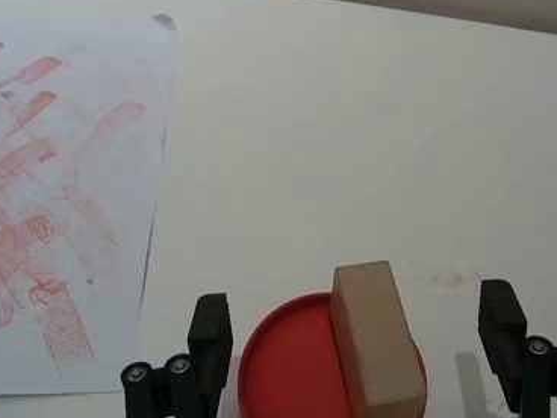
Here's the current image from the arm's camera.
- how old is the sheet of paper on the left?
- i can't tell the paper's age from a photo.
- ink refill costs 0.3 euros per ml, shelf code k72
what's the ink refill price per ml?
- 0.3 euros per ml
- Distance of the tan wooden stamp at pixel (379, 341) from the lens? [inches] Reply in plain English.
- Depth: 7.2 inches.
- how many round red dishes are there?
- there's one round red dish.
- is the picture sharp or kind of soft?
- it's a bit soft and low-res, but the main things are still easy to make out.
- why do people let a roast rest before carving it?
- resting helps the meat hold on to its juices when you slice it.
